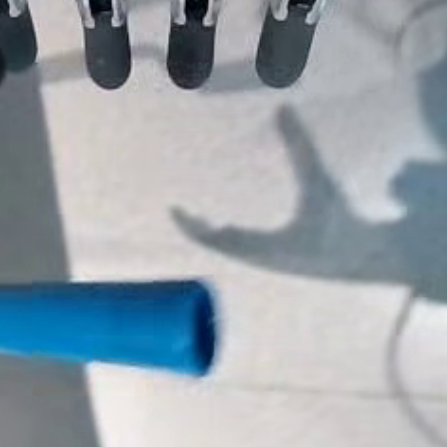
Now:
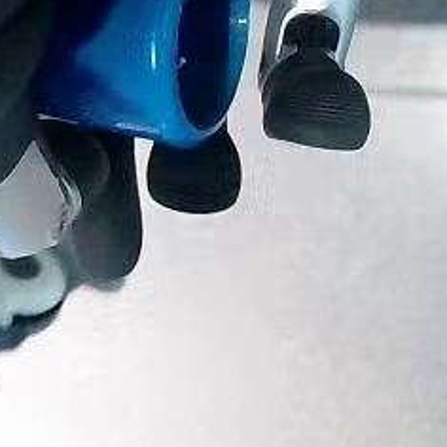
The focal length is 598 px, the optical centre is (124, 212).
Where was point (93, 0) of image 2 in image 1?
moved
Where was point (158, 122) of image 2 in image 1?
moved
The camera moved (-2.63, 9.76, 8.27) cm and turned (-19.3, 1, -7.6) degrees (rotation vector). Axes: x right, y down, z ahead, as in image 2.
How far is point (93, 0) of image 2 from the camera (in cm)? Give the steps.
Match in image 1: it moved, so can't triangulate
Estimated depth ≈ 9.1 cm
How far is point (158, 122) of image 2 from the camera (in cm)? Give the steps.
Match in image 1: it moved, so can't triangulate
Estimated depth ≈ 9.8 cm
